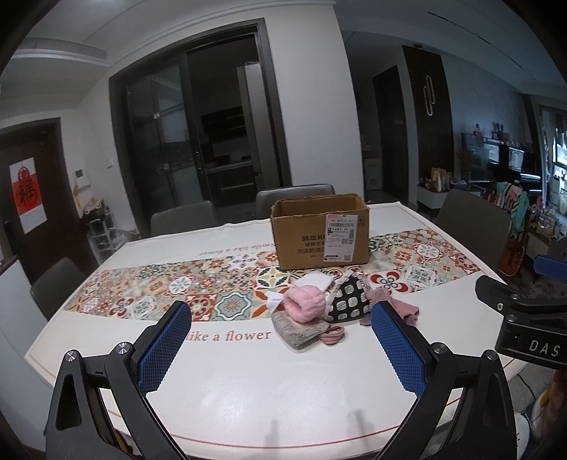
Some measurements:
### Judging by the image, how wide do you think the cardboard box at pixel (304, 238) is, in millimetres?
226 mm.

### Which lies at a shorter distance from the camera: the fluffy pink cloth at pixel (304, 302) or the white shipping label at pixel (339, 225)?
The fluffy pink cloth.

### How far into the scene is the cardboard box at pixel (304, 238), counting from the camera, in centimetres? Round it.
51 cm.

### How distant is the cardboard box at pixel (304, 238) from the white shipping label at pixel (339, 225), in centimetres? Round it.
9 cm.

